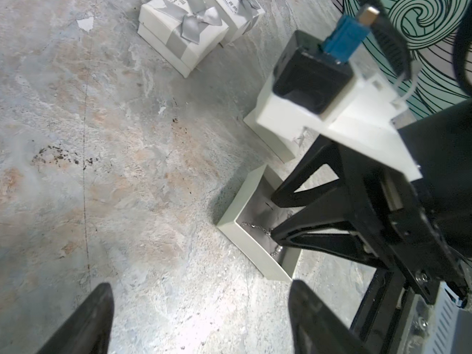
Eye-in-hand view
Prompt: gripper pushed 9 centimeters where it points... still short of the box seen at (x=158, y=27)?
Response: yes

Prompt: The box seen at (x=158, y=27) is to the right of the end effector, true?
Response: no

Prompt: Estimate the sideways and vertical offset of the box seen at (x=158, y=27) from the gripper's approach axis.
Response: left by 4.3 centimeters, up by 8.3 centimeters

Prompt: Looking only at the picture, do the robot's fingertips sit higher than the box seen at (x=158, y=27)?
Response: no

